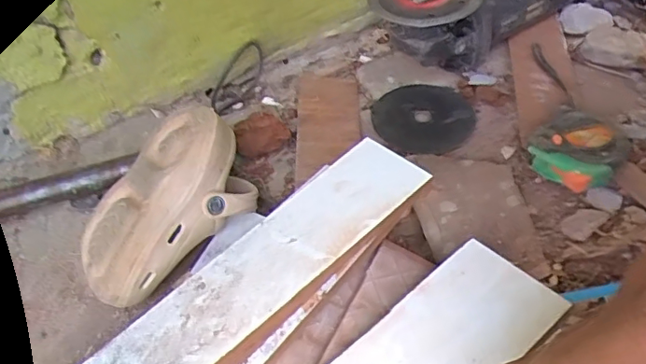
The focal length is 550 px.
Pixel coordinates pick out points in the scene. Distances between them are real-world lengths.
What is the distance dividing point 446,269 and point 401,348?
0.06 m

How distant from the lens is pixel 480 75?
0.55 metres

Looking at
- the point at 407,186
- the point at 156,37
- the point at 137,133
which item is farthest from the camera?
the point at 137,133

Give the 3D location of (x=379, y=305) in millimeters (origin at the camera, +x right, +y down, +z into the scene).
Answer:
(38, 84, 373)

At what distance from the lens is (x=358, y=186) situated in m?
0.38

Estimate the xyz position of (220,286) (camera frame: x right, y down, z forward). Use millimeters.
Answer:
(-65, 66, 352)

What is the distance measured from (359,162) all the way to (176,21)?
0.685 ft

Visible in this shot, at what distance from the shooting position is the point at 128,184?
0.43m

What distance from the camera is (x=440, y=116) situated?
1.727 feet

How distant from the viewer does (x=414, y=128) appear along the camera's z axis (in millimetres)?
515

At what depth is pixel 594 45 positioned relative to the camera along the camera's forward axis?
561 millimetres

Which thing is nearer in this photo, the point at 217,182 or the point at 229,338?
the point at 229,338

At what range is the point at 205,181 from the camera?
0.40 m

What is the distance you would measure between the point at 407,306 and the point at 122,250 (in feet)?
0.65

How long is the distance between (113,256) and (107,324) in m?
0.07

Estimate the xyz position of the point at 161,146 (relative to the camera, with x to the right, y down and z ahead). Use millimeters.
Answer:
(-124, -27, 422)

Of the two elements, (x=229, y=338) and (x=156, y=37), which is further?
(x=156, y=37)

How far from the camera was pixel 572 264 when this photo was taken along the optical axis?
43.6 cm

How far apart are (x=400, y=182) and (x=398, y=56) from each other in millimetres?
258

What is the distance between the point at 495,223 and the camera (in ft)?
1.47

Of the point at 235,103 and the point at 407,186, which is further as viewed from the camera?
the point at 235,103

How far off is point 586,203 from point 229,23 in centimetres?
34.7

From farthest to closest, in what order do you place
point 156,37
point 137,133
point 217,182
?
point 137,133 > point 156,37 > point 217,182
